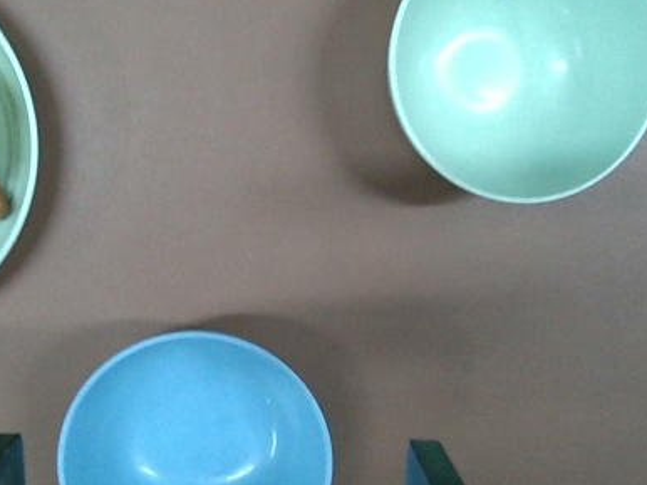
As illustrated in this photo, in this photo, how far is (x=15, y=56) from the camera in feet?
1.002

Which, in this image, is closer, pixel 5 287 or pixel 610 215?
pixel 5 287

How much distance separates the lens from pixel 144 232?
352 millimetres

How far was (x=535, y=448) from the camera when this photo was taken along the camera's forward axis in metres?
0.401

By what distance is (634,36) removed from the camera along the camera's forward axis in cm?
33.5

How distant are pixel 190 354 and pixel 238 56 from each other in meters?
0.163

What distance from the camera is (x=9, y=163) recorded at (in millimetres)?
323

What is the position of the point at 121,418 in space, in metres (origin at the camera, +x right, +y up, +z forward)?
(-0.110, -0.095, 0.344)

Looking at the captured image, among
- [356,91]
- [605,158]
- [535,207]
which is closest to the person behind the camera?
[605,158]

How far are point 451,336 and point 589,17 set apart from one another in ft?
0.609

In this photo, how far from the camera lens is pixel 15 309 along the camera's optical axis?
34.6 cm

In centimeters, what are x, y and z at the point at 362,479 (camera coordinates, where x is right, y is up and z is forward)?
(2.2, -13.9, 38.9)

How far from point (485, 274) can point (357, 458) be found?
0.429ft

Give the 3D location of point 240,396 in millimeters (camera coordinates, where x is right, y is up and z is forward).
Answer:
(-47, -86, 361)

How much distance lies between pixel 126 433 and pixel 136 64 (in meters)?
0.202

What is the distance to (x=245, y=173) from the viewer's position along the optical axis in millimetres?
357

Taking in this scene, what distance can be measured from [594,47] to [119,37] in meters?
0.250

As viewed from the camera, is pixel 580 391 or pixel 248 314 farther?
pixel 580 391

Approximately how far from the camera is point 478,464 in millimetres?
397

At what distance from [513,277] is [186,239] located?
0.619ft

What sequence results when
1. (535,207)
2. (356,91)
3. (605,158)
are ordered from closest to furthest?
(605,158) → (356,91) → (535,207)

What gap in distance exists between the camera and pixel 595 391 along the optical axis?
1.322ft

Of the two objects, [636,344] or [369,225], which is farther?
[636,344]
